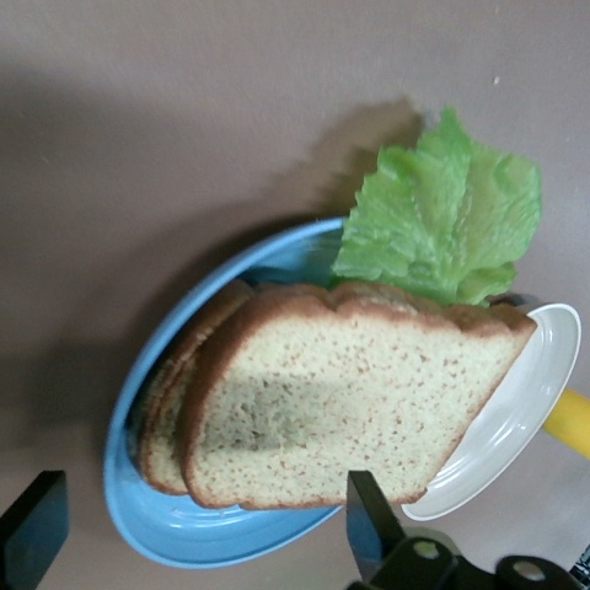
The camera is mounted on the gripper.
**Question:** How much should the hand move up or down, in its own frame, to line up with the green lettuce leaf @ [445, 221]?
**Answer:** 9.2 cm up

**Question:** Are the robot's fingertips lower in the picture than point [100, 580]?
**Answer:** no

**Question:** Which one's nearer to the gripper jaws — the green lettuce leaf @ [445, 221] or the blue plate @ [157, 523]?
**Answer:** the blue plate

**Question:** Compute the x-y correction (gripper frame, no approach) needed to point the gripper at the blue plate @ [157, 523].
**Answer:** 2.9 cm left, 5.2 cm down

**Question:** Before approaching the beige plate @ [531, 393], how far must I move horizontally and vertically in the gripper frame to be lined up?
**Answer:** 27.0 cm right, 4.3 cm down

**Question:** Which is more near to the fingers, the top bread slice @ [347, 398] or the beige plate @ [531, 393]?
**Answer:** the top bread slice

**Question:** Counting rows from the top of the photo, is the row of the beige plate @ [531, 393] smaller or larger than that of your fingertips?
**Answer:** smaller

